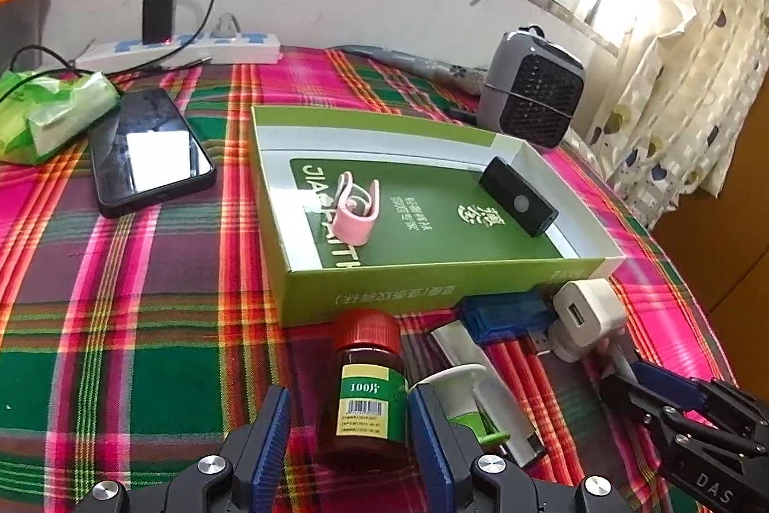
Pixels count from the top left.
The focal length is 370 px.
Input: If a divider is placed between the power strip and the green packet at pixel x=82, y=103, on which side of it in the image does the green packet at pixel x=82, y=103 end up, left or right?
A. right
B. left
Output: B
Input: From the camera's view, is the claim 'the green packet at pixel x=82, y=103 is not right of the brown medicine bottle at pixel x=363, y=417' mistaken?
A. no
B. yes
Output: A
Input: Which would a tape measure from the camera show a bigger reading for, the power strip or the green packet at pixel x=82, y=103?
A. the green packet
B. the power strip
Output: B
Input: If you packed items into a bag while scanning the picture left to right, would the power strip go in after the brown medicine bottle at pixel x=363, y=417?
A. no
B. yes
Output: A
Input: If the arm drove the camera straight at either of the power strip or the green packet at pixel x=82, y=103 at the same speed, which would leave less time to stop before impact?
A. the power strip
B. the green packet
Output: B
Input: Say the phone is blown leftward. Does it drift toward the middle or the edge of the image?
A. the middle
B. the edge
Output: B
